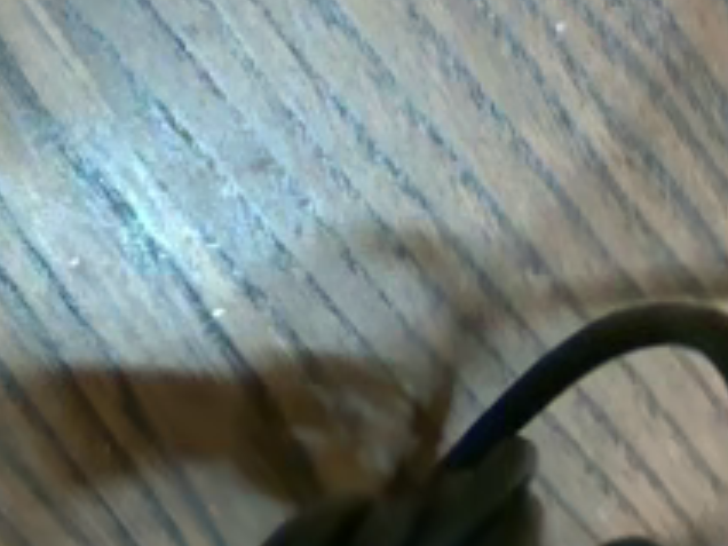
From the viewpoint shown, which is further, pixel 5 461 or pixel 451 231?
pixel 451 231

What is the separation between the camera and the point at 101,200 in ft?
0.440

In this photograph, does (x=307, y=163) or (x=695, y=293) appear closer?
(x=307, y=163)

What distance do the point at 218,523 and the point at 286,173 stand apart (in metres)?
0.047

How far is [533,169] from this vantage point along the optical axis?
0.520ft

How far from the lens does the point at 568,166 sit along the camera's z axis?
16.0cm

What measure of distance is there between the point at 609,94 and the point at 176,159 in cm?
6.1

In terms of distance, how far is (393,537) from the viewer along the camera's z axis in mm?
108

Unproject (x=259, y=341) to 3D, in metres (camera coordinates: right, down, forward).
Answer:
(-0.014, 0.009, 0.145)

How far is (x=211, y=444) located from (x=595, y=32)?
0.246 ft

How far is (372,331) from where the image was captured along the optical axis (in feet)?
0.497

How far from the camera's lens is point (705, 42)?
167 mm

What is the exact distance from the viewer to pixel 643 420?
172 mm

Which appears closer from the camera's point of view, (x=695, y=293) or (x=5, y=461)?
(x=5, y=461)

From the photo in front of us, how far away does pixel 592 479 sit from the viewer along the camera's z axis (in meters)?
0.169

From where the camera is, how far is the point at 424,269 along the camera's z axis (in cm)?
15.3

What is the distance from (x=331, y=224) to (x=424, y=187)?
14 mm

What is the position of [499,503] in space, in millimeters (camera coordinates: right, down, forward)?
(14, 25, 122)

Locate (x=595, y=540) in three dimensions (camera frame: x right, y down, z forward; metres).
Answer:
(0.034, 0.040, 0.171)

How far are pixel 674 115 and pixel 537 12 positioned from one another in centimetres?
2.6
